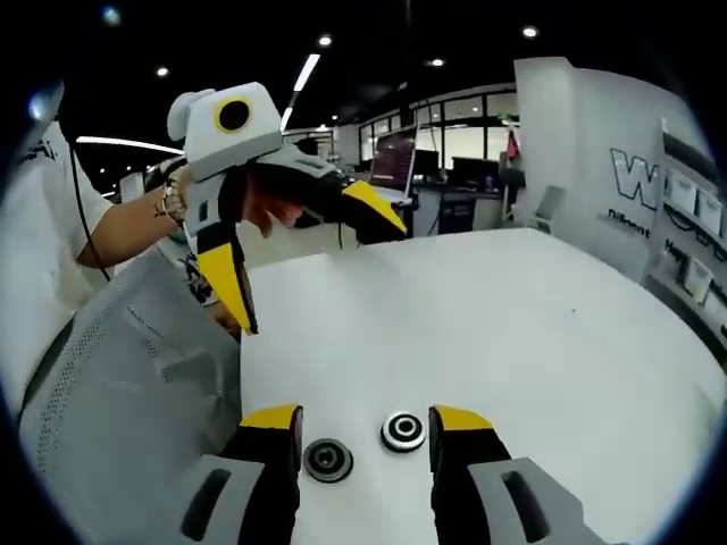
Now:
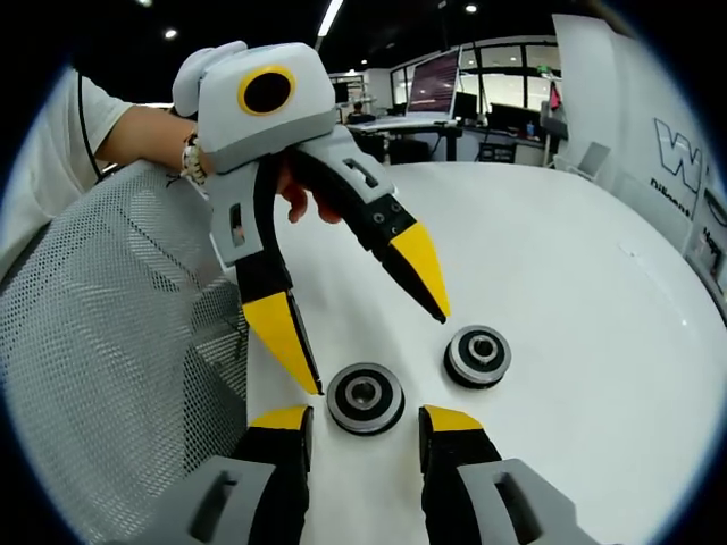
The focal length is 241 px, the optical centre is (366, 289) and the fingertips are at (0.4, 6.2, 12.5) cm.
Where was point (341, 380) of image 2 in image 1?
[311, 450]
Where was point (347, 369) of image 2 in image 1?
[314, 443]
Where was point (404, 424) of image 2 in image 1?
[355, 475]
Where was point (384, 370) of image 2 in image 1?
[338, 443]
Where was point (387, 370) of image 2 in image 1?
[341, 443]
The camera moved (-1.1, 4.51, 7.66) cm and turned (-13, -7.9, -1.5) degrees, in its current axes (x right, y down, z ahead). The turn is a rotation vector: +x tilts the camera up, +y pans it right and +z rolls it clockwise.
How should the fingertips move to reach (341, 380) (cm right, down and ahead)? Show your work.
Same point in image 1: (311, 450)
Lens distortion: too large to triangulate
Estimated depth: about 13.1 cm
Right of the camera: about -1.5 cm
Down from the camera: about 5.3 cm
Offset = (right, down, depth) - fingertips = (-1.5, 5.3, 13.1) - (0.4, 6.2, 12.5) = (-1.9, -0.9, 0.6) cm
Would the fingertips close on that exact spot? maybe
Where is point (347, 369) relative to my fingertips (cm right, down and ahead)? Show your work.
Same point in image 1: (314, 443)
Lens distortion: too large to triangulate
Estimated depth: about 13.7 cm
Right of the camera: about -1.2 cm
Down from the camera: about 4.8 cm
Offset = (right, down, depth) - fingertips = (-1.2, 4.8, 13.7) - (0.4, 6.2, 12.5) = (-1.6, -1.4, 1.2) cm
Would the fingertips close on that exact spot? maybe
